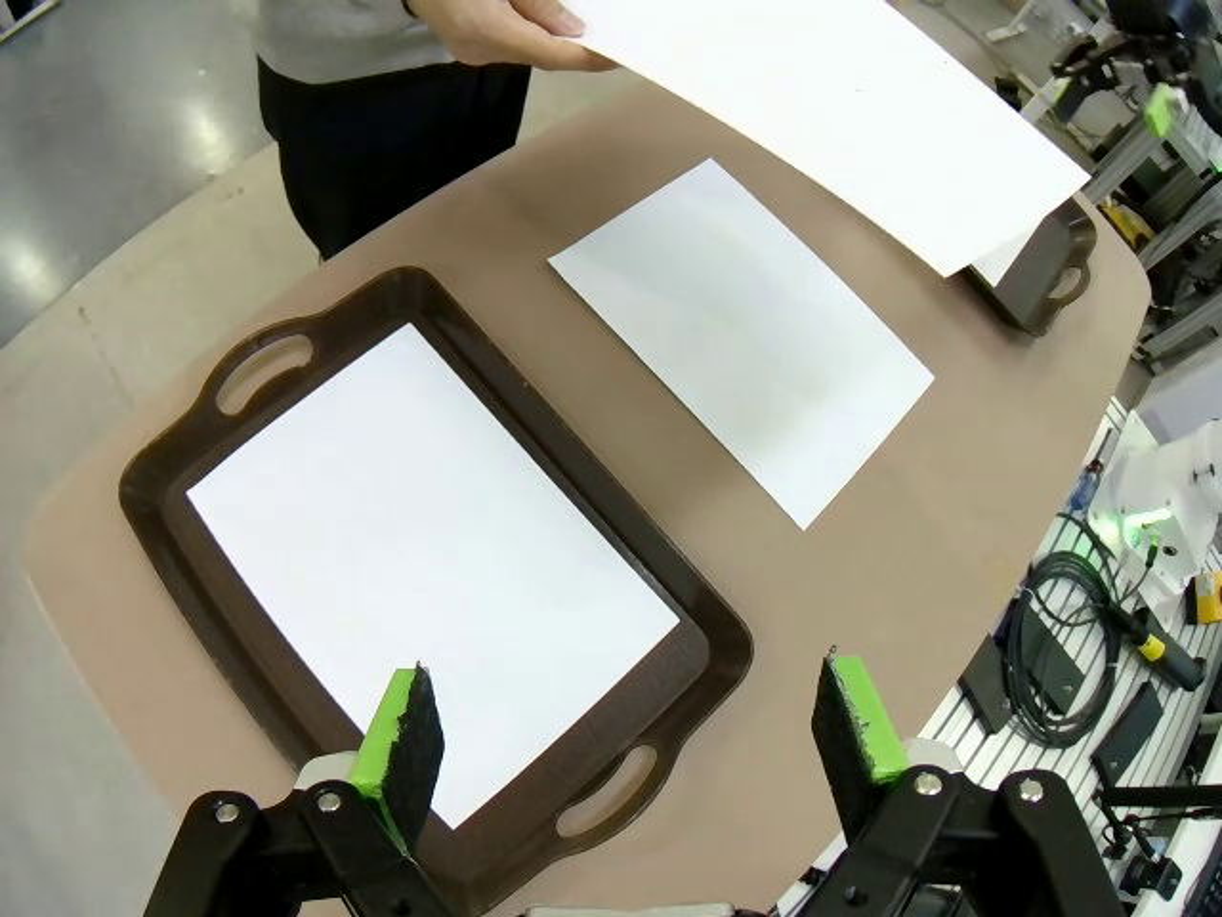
Input: How long is the sheet at 718,297 in reality?
[A] 82 inches
[B] 22 inches
[C] 43 inches
[D] 12 inches
Output: D
Input: Give the depth of the sheet at 718,297 relative to the camera.
[A] 71 inches
[B] 48 inches
[C] 22 inches
[D] 33 inches
Output: C
Input: How far into the scene is the dark brown tray, counting from the camera?
[A] 16 inches
[B] 28 inches
[C] 51 inches
[D] 91 inches
Output: A
